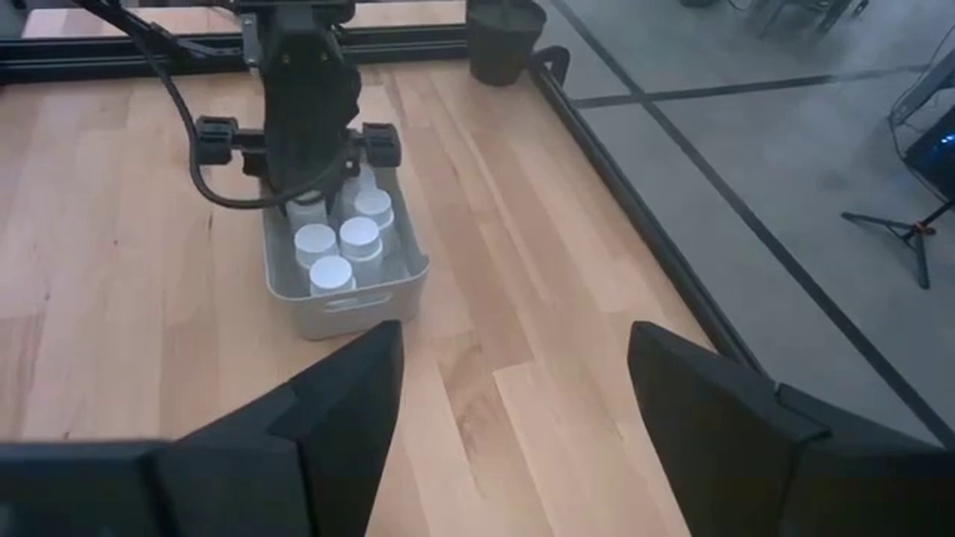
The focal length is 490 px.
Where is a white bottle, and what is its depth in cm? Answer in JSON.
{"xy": [330, 273], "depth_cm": 41.6}
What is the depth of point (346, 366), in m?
0.080
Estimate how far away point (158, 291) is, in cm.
46.4
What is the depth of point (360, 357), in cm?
8.4
